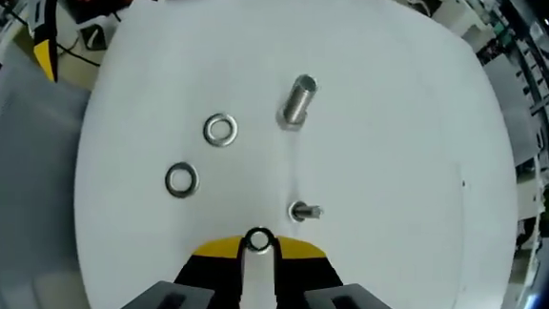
Operator: For this image, determine the depth of the small washer at column 219, row 117.
Robot: 20.6 cm
Operator: How wide is the small washer at column 219, row 117 from the gripper's point of view?
Robot: 3.3 cm
